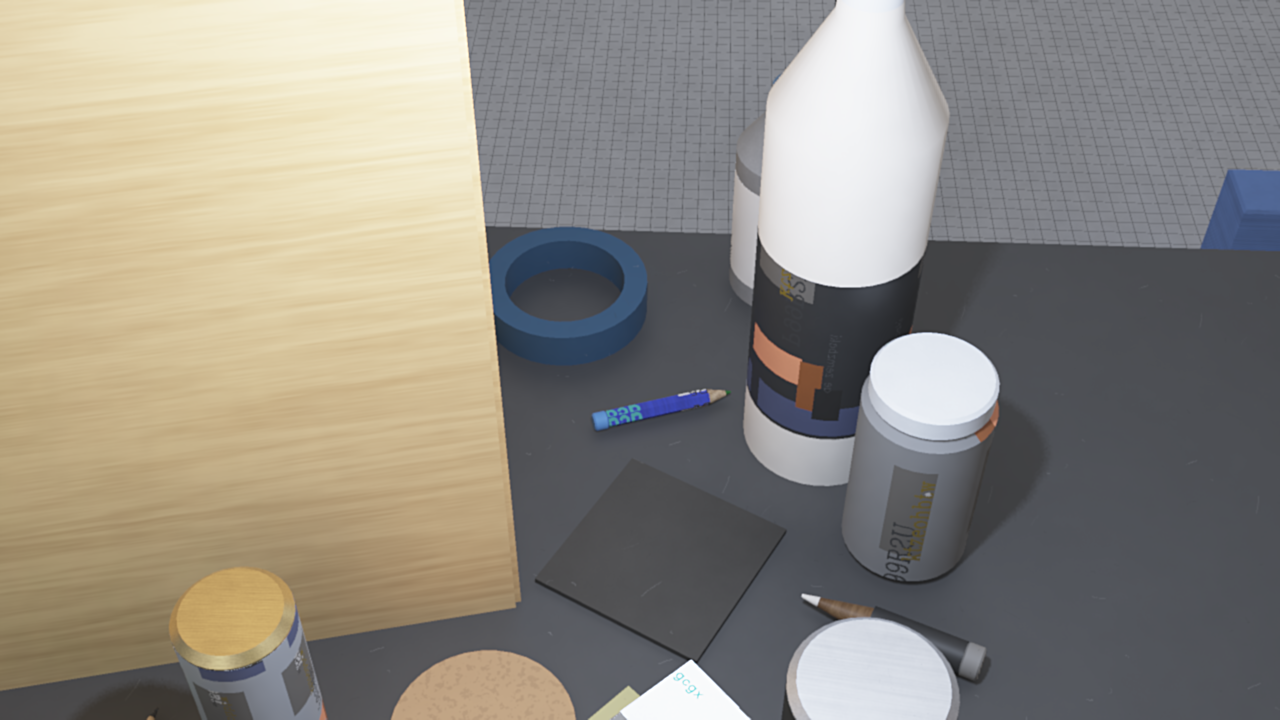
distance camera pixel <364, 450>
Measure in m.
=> It's 0.691 m away.
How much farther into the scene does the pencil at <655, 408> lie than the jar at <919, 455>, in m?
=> Approximately 0.156 m.
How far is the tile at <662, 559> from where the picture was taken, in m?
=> Around 0.818 m.
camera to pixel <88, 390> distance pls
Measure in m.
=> Pixel <88, 390> sits about 0.632 m away.
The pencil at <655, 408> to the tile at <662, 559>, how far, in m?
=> Roughly 0.107 m in a straight line.
